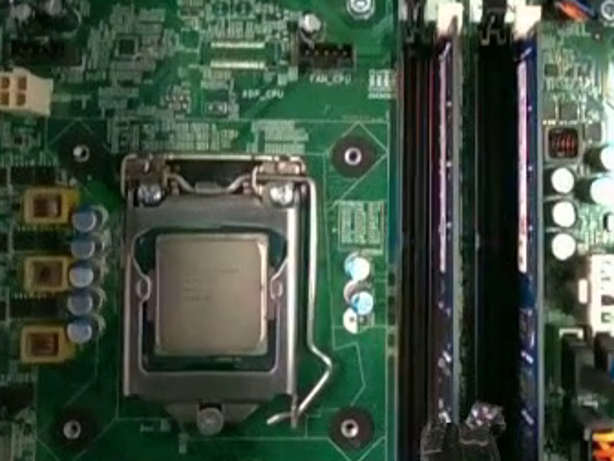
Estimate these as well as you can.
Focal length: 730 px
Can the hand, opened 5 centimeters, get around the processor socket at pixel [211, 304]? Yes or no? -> yes
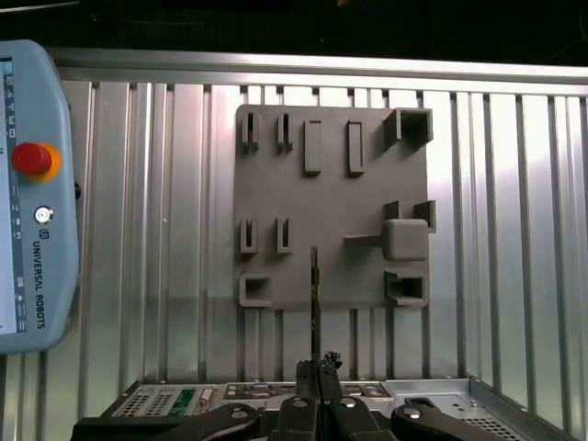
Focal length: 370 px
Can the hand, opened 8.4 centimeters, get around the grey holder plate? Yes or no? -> no
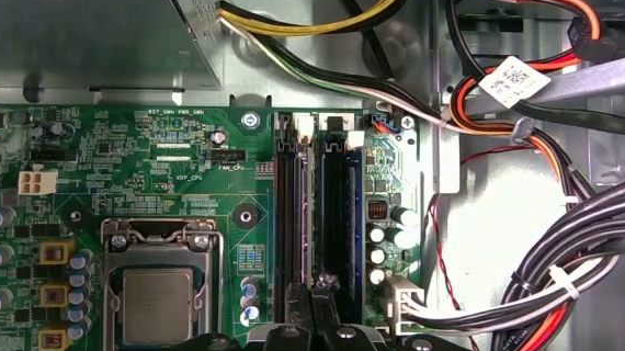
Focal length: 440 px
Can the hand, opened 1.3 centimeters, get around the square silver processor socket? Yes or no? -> no
